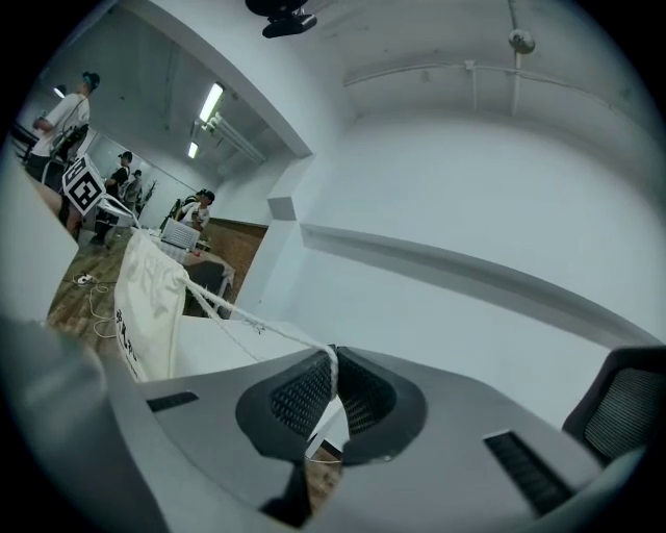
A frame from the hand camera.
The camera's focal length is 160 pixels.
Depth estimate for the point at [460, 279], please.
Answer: Approx. 73.5 centimetres
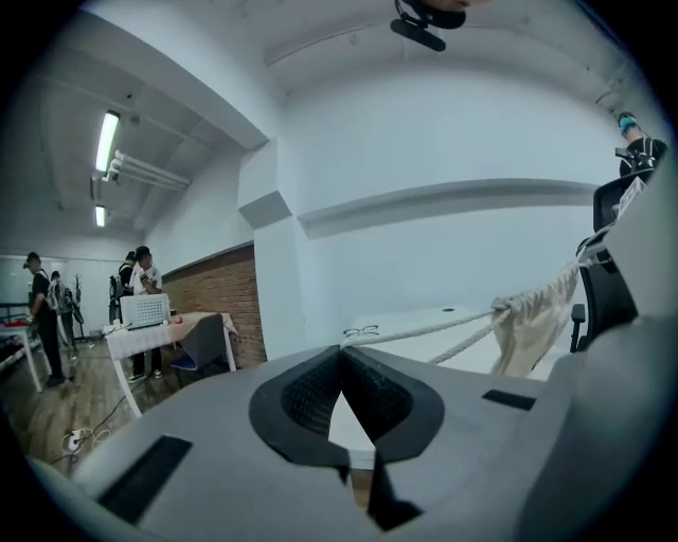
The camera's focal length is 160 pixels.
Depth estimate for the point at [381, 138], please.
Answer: Approx. 94.9 centimetres
